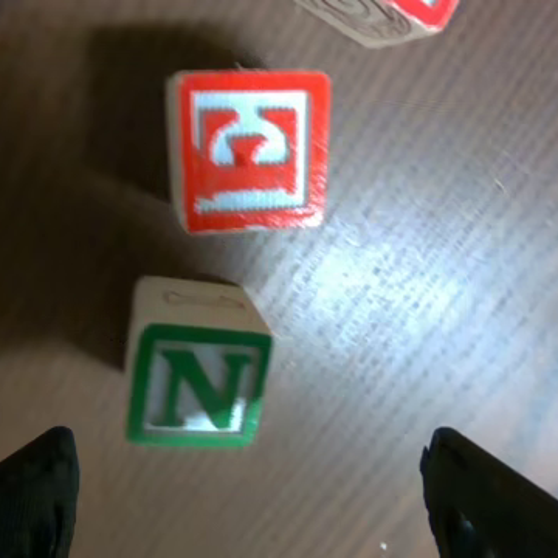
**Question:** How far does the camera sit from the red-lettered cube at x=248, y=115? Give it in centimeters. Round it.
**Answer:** 9 centimeters.

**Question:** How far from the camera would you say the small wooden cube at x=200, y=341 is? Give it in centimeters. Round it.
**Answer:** 11 centimeters.

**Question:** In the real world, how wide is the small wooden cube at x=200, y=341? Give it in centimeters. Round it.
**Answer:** 3 centimeters.

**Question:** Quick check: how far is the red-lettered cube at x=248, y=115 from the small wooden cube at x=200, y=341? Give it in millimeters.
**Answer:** 46 millimeters.

